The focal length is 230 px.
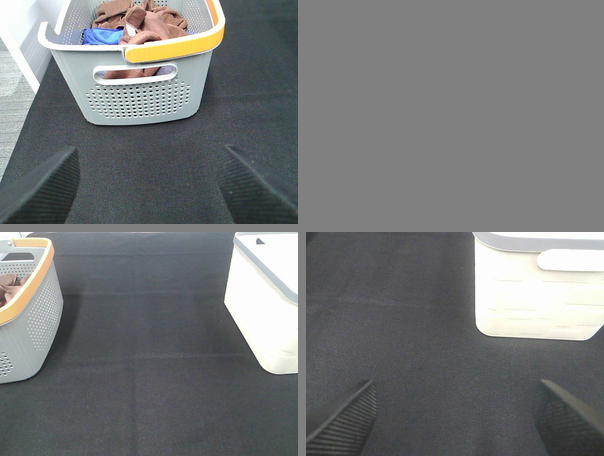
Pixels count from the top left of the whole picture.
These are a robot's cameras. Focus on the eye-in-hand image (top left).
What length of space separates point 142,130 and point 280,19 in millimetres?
533

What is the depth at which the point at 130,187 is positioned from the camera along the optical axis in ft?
1.204

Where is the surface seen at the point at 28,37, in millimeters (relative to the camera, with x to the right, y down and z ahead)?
(-296, -159, 574)

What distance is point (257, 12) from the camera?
2.273 ft

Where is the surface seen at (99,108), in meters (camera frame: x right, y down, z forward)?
(-0.084, 0.012, 0.400)

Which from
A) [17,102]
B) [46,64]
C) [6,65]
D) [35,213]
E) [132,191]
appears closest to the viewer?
[35,213]

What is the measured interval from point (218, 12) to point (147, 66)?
0.431ft

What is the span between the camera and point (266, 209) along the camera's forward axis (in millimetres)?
79

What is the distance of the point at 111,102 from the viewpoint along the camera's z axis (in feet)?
1.267

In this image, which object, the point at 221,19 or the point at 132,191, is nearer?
the point at 221,19

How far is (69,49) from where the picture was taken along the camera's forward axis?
0.993ft

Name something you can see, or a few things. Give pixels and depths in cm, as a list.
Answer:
- crumpled brown fleece towel [140, 22]: 48.0 cm
- blue cloth [98, 36]: 50.3 cm

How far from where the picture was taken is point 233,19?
0.675 meters

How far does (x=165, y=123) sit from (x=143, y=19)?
221 millimetres

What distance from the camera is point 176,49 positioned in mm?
303

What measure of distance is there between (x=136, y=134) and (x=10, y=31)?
1.193 feet

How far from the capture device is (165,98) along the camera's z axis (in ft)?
1.273

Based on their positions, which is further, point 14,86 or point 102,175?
point 14,86
